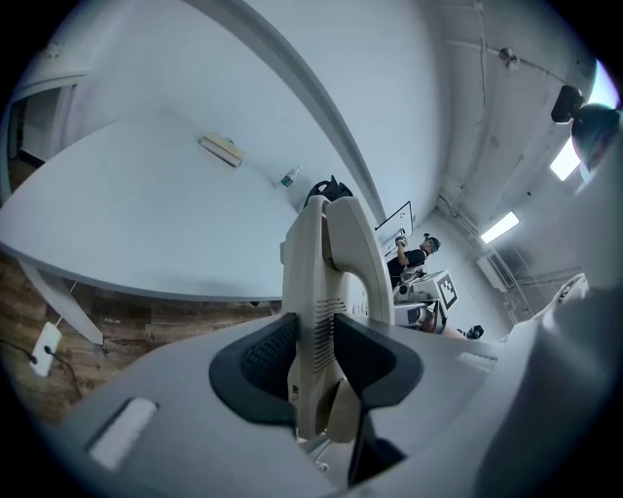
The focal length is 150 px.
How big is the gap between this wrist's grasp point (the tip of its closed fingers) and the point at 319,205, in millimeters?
89

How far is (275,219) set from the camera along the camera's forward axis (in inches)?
26.47

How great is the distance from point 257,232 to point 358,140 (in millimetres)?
1301

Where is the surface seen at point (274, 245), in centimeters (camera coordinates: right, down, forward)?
(-14.1, -0.4, 52.6)

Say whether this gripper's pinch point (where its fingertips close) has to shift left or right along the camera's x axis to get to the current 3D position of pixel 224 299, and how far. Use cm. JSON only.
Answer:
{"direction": "left", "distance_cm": 18.7}

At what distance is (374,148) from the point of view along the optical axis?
1286 millimetres

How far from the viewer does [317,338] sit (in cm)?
10.4

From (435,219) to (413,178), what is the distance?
2555 millimetres

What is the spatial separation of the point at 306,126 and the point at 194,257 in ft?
4.198

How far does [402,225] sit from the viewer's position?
7.031ft

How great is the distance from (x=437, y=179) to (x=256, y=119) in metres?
3.394

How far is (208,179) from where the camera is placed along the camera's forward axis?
43.8 cm

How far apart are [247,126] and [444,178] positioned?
382.2cm

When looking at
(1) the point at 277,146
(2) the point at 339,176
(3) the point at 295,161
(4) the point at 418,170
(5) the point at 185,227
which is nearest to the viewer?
(5) the point at 185,227

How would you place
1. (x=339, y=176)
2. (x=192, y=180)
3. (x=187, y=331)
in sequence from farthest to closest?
1. (x=339, y=176)
2. (x=187, y=331)
3. (x=192, y=180)

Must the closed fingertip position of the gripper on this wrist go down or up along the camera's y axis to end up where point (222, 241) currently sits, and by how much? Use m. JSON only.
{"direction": "up", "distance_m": 0.066}

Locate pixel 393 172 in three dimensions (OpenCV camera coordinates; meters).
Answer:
(1.065, -0.989, 1.691)

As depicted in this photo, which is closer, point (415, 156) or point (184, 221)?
point (184, 221)

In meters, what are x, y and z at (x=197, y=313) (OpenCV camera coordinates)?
(-0.710, 0.409, 0.712)

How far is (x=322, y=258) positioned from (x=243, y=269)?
11.31 inches

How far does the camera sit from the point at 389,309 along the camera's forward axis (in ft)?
0.338

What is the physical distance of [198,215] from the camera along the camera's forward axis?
31.8 cm

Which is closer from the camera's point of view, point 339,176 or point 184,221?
point 184,221

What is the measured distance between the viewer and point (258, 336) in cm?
7.3

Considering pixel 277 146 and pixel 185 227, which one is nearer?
pixel 185 227

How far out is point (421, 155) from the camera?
163.4 cm

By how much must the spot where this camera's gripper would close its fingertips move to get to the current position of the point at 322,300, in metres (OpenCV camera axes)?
(-0.001, -0.012, 0.001)
